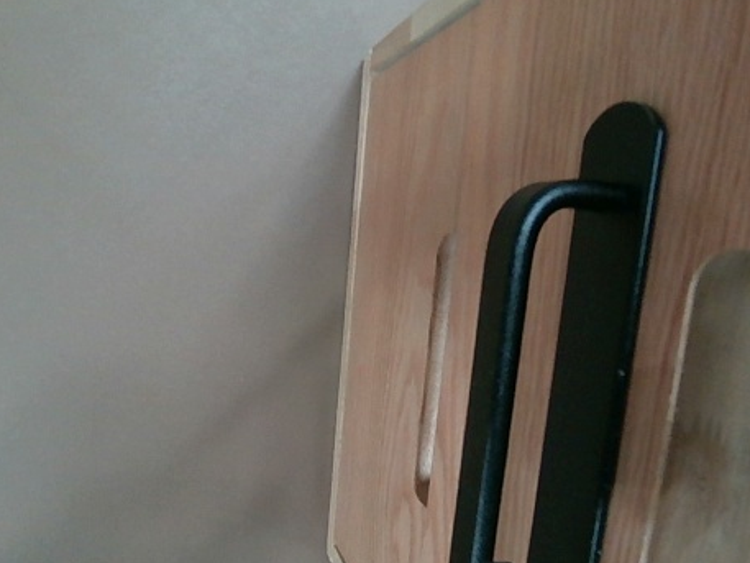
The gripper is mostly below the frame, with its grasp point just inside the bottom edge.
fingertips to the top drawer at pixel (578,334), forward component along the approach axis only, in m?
0.017 m
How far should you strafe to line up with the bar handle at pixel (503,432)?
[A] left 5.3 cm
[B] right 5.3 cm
[B]
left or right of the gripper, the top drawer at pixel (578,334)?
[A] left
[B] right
[B]
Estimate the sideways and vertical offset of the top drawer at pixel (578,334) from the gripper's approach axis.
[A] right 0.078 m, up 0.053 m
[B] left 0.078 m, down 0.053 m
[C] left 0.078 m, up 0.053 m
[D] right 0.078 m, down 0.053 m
[A]
